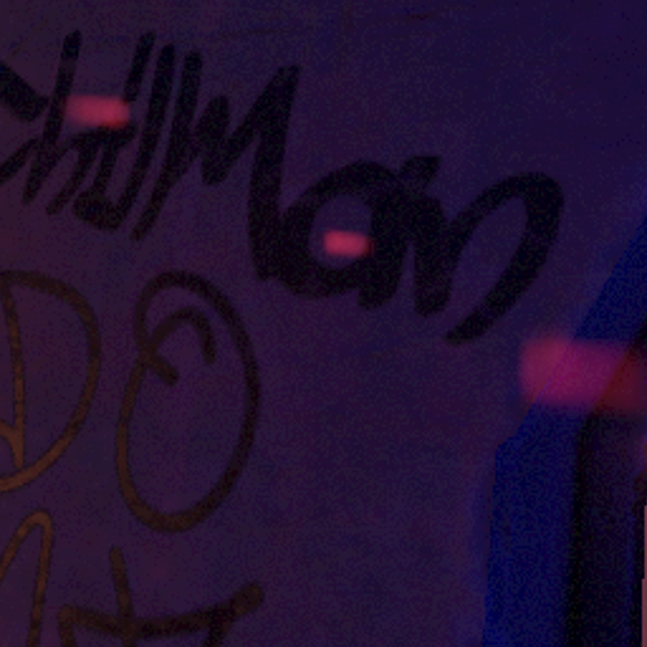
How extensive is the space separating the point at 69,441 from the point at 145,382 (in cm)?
25

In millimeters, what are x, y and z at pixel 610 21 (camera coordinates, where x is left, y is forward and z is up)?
(-604, 1704, 648)

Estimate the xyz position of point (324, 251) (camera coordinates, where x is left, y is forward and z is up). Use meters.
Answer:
(0.00, 1.87, 0.17)

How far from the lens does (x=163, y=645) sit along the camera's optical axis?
1.90 m

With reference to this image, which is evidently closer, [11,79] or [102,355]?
[102,355]

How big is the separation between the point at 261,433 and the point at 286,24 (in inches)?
39.4

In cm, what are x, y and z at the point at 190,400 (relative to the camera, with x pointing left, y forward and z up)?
(32, 194, -17)

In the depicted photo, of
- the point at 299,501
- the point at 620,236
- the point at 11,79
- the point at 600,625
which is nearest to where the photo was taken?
the point at 620,236

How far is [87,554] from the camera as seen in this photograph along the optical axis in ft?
6.52

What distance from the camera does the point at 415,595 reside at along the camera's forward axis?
1.74m

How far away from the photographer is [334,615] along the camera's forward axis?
178 cm

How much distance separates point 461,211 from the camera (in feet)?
5.81

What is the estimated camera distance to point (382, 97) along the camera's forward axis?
6.08ft

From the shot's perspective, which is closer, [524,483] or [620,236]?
[620,236]

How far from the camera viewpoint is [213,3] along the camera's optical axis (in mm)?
2033

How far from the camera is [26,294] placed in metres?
2.13

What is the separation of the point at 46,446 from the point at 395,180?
109 centimetres

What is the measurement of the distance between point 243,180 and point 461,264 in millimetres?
566

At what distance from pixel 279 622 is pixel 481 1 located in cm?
143

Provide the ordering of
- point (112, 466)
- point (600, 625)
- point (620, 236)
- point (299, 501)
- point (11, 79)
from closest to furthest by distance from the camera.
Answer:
point (620, 236) → point (299, 501) → point (112, 466) → point (11, 79) → point (600, 625)

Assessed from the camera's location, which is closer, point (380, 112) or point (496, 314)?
point (496, 314)

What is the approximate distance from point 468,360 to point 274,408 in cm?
44

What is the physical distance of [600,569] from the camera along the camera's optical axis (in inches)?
159
